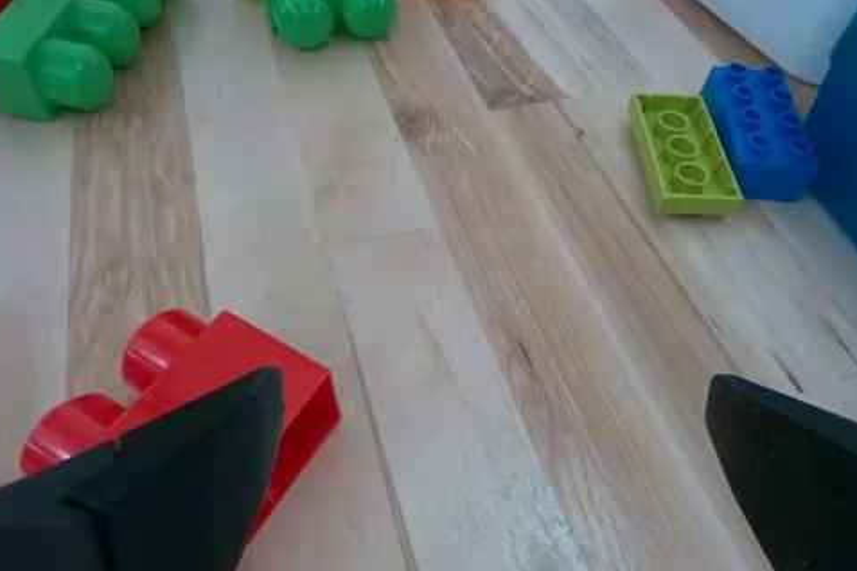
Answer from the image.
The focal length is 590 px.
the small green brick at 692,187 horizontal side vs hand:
right
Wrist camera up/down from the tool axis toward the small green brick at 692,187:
up
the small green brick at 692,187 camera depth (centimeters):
23
